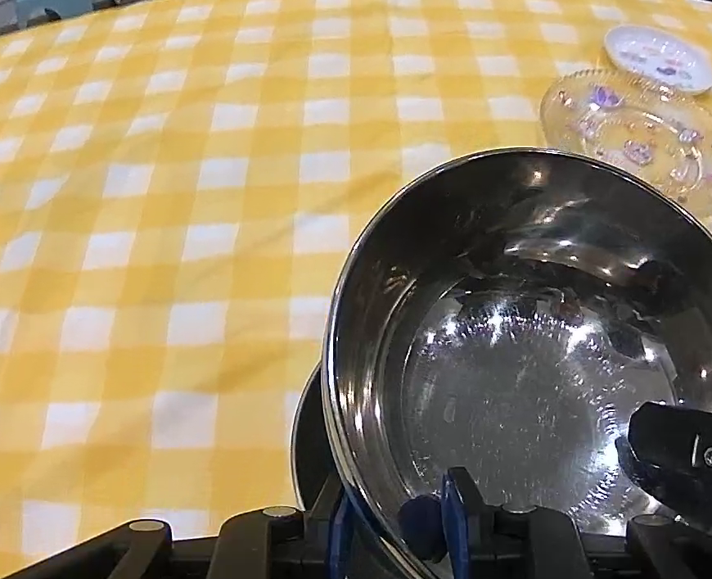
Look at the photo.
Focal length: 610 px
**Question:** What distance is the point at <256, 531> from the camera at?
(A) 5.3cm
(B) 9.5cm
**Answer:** (B)

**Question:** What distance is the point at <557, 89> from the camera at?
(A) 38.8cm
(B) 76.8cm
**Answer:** (A)

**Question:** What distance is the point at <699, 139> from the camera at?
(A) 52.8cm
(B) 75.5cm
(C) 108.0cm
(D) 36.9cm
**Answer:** (D)

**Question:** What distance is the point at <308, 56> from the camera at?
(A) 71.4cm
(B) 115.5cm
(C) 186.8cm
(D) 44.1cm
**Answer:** (D)

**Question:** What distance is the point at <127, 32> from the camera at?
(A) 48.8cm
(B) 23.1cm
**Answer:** (A)

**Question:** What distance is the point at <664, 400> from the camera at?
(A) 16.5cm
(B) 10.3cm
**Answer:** (A)

